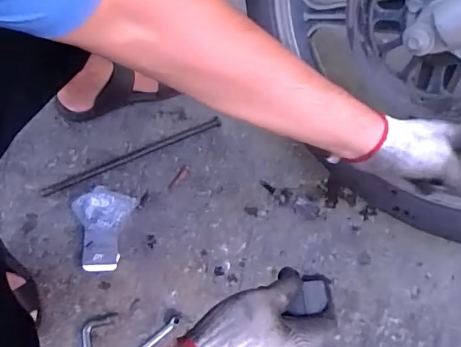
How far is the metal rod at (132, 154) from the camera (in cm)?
80.2
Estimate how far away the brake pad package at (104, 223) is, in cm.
73.5
